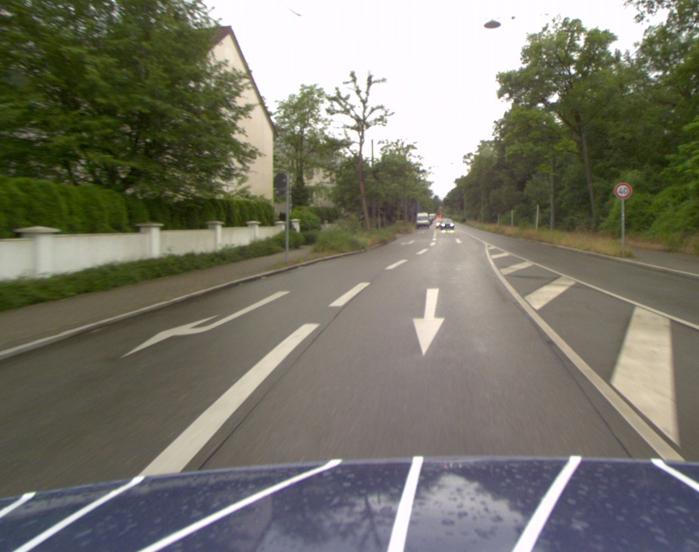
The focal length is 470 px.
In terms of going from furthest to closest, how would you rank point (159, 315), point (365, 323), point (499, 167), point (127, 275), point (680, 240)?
1. point (499, 167)
2. point (680, 240)
3. point (127, 275)
4. point (159, 315)
5. point (365, 323)

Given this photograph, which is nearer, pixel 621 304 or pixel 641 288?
pixel 621 304

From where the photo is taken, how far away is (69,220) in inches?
472

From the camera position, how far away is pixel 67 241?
11.4 m

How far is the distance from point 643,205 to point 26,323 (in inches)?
1172

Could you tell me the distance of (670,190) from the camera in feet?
83.1

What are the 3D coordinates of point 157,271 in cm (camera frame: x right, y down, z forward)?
(-494, -20, 1337)

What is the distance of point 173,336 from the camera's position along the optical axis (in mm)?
7736

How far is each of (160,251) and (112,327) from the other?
6.93 meters

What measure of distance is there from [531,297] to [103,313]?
26.5ft

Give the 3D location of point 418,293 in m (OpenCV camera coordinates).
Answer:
(1.61, 0.37, 10.23)

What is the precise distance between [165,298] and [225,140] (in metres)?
8.48

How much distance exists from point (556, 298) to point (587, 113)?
42.2m

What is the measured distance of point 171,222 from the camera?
16089mm

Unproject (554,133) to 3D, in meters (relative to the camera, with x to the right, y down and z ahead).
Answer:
(18.32, -12.57, 37.98)

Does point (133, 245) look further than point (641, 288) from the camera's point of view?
Yes

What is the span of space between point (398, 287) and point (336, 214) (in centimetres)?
2825

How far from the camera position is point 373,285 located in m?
11.9

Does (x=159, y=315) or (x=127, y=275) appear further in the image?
(x=127, y=275)

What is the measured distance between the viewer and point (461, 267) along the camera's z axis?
1434 cm

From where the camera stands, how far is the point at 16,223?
10472 mm

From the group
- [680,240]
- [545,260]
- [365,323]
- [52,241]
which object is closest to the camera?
[365,323]

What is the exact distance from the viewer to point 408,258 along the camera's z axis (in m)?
18.8
